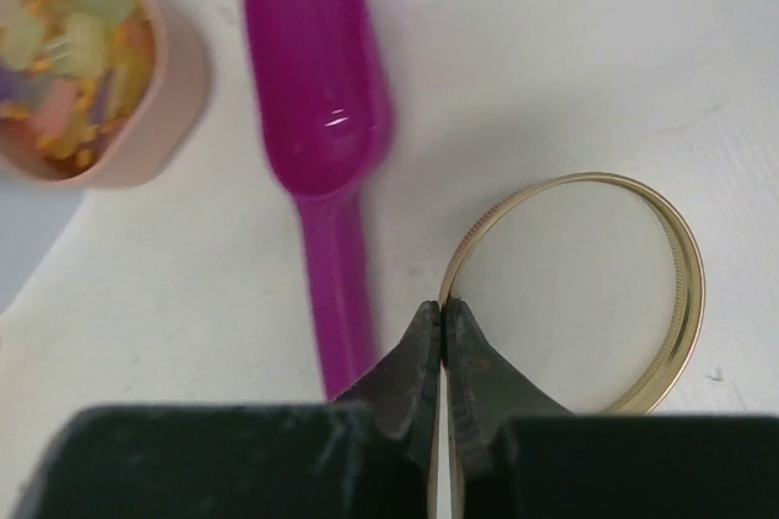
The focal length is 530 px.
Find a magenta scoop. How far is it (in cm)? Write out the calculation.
Pixel: (324, 102)
Edge pixels: (276, 175), (381, 159)
Span in the image = √((381 − 276)² + (175 − 159)²) = 106 px
True span ≈ 4.6 cm
Distance from the camera = focal length × true span ÷ span in the image = 530 × 4.6 ÷ 106 = 23.0 cm
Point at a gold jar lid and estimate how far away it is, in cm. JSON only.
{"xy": [656, 380], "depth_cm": 16.7}
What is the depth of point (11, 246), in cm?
25.7
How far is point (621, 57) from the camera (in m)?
0.24
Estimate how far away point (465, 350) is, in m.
0.10
